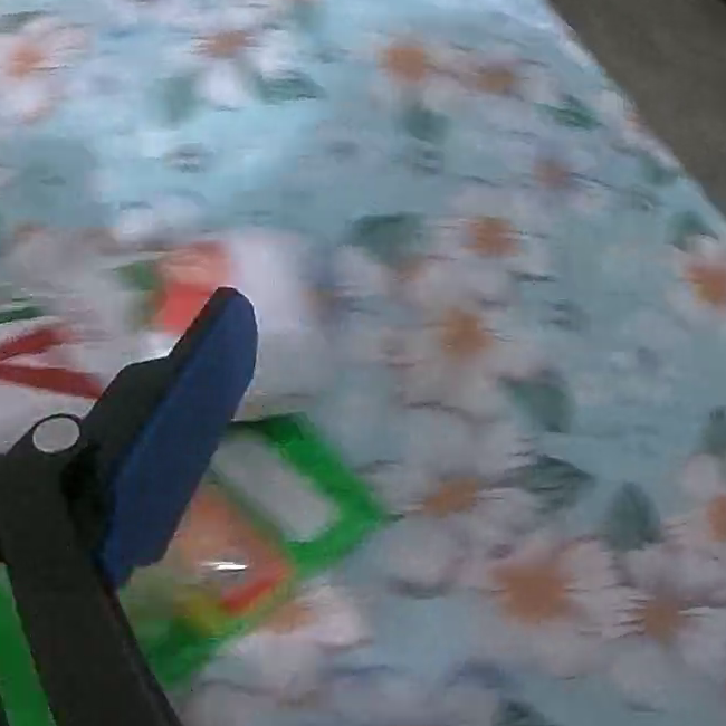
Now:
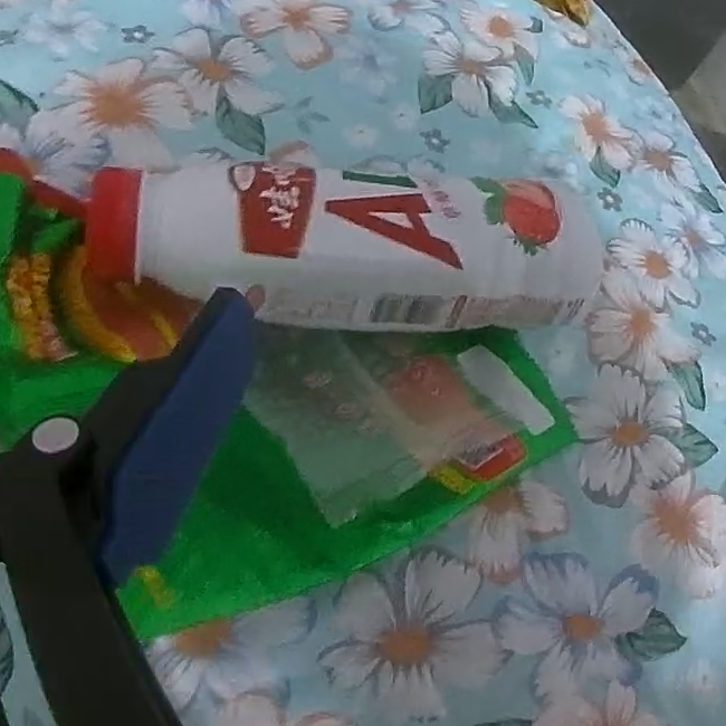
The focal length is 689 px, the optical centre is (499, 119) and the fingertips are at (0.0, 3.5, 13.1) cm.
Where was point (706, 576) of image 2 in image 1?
[581, 650]
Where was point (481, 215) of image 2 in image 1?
[123, 326]
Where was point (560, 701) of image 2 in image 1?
out of view
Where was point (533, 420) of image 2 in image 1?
[305, 521]
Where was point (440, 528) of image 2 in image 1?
[211, 664]
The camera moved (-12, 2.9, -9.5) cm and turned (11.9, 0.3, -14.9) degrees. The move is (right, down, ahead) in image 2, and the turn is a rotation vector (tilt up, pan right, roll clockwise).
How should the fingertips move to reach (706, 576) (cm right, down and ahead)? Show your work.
Match in image 1: (581, 650)
Lens distortion: too large to triangulate
Depth ≈ 24.8 cm
Right of the camera ≈ 9.2 cm
Down from the camera ≈ 20.5 cm
Offset = (right, down, depth) − fingertips = (9.2, 20.5, 24.8) − (0.0, 3.5, 13.1) = (9.2, 17.0, 11.7) cm
Is that point where the fingertips would close? no
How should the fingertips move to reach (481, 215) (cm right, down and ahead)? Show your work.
Match in image 1: (123, 326)
Lens distortion: too large to triangulate
Depth ≈ 25.5 cm
Right of the camera = (x − centre x) × depth / focal length = (481 − 499) × 25.5 / 689 = -0.7 cm
Down from the camera = (y − centre y) × depth / focal length = (215 − 119) × 25.5 / 689 = 3.6 cm
Offset = (right, down, depth) − fingertips = (-0.7, 3.6, 25.5) − (0.0, 3.5, 13.1) = (-0.7, 0.1, 12.4) cm
Is that point where the fingertips would close? no
